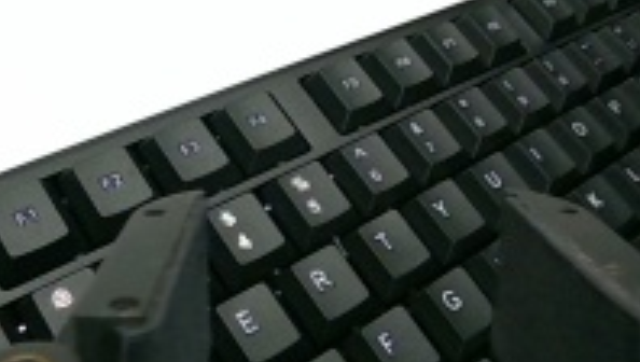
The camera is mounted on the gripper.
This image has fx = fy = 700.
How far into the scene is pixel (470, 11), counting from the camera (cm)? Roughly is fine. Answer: 21 cm.
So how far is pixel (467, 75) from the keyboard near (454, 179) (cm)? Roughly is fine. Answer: Looks like 4 cm.
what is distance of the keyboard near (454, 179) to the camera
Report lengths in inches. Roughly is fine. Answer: Estimated at 7 in.
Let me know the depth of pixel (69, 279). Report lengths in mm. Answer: Looks like 131 mm.
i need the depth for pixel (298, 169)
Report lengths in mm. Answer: 161 mm.
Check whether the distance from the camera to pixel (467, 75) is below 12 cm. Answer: No.
